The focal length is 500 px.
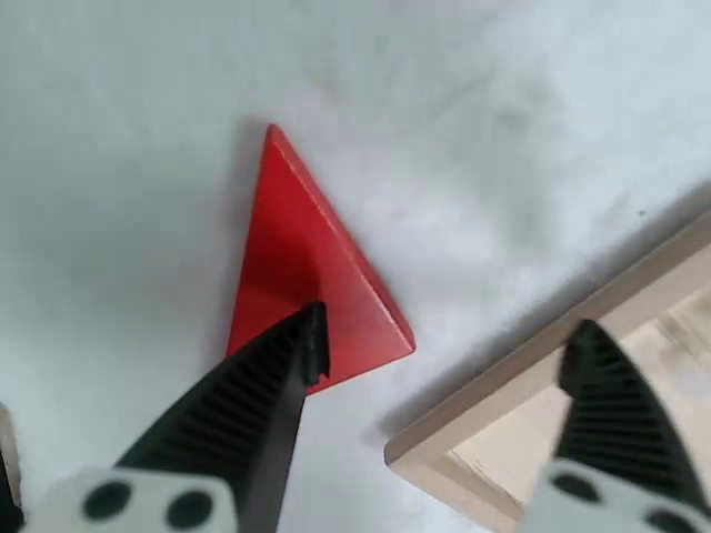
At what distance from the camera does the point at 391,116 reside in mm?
115

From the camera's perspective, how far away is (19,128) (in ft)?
0.383

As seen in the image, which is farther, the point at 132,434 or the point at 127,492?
the point at 132,434

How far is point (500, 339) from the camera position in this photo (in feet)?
0.485

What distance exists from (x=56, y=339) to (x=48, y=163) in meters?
0.055

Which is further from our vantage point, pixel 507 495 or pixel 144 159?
pixel 507 495

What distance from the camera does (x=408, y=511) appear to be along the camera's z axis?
187mm

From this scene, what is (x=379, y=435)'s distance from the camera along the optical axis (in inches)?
6.60

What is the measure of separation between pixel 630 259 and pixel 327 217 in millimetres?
81

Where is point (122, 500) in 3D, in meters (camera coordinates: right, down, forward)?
(-0.035, 0.033, 0.072)

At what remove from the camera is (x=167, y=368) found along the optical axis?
0.501ft

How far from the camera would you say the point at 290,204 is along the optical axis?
0.121 metres

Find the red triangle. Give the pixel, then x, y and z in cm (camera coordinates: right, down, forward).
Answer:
(306, 261), at (-1.6, -0.1, 13.0)

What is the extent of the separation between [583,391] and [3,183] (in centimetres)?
14.2

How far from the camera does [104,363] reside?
0.500ft

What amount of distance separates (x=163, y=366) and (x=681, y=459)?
0.134m

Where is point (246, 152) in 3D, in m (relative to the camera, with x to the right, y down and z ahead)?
(-0.029, -0.027, 0.119)
